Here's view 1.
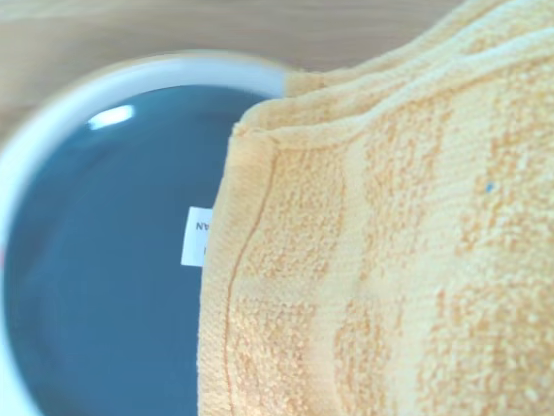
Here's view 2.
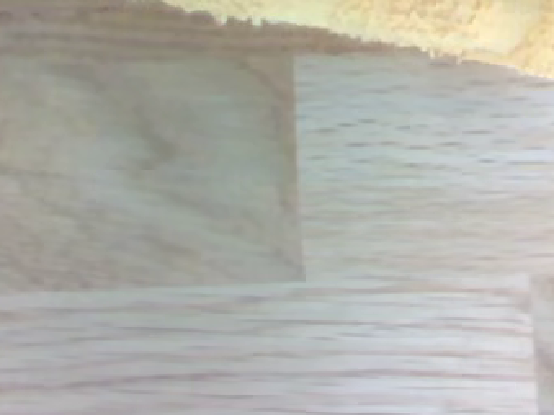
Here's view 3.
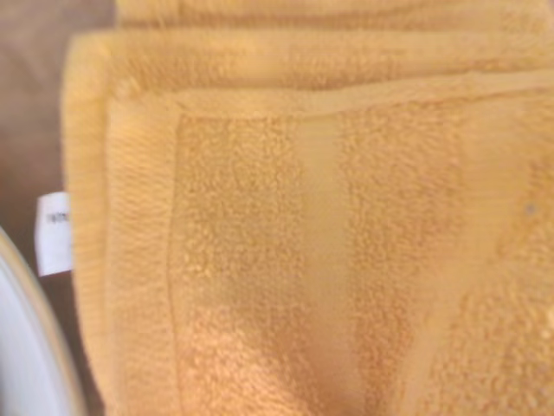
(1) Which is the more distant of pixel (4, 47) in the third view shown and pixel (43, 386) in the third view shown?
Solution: Pixel (4, 47) in the third view shown
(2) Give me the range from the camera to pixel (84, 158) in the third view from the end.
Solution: 11.5 inches
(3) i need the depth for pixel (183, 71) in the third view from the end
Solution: 11.3 inches
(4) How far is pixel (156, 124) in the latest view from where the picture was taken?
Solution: 7.3 inches
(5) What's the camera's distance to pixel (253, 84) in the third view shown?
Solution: 7.4 inches
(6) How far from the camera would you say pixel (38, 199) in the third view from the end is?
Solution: 11.4 inches
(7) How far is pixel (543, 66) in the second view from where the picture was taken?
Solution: 7.4 inches
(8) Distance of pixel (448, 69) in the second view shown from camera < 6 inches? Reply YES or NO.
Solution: NO
